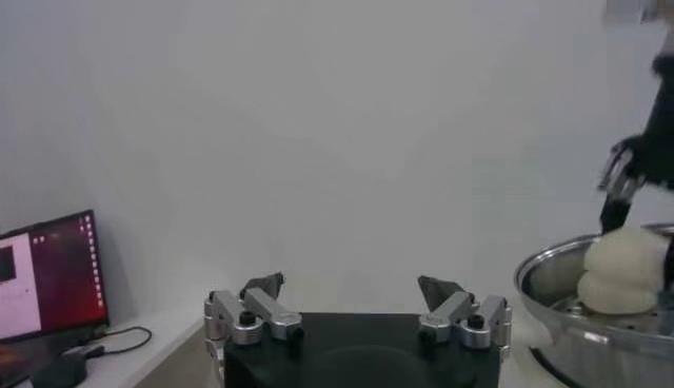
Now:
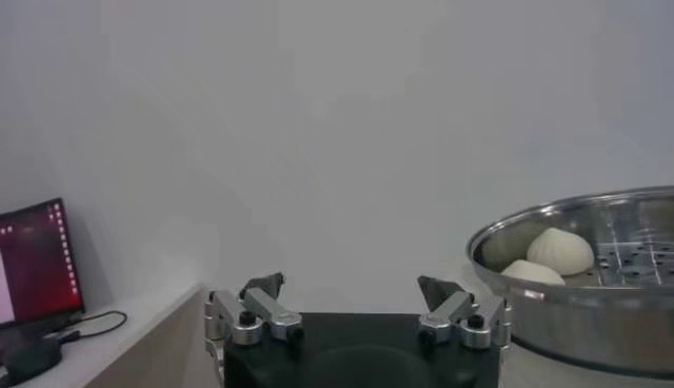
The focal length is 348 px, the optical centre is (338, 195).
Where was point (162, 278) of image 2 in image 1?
[186, 294]
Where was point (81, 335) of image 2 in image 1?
[106, 351]
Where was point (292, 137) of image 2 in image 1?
[324, 155]
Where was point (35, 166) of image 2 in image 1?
[70, 177]
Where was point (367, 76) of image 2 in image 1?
[402, 95]
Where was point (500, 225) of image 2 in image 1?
[549, 253]
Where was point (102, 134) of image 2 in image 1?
[135, 148]
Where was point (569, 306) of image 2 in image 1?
[653, 356]
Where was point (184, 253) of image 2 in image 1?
[210, 269]
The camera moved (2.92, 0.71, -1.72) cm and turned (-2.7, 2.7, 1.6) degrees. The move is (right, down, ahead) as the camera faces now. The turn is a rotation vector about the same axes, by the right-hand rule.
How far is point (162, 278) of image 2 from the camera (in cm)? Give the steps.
Same point in image 1: (186, 294)
Lens distortion: small
With the camera's turn undone = (186, 294) rotated by (2.7, -2.7, -1.6) degrees = (171, 283)
Disparity in x = 171 - 162 = 9 px, too small to triangulate
Depth ≈ 76.6 cm
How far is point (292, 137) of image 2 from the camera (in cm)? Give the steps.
Same point in image 1: (324, 155)
Lens distortion: small
With the camera's turn undone = (324, 155) rotated by (2.7, -2.7, -1.6) degrees = (306, 139)
Disparity in x = 306 - 292 = 14 px
Pixels from centre = 306 - 338 = -32 px
Depth = (focal length · move right - pixels from centre · move ahead) / disparity = (348 · 2.92 - (-32) · (-1.72)) / 14 = (1016.16 - 55.04) / 14 = 961.12 / 14 = 68.7 cm
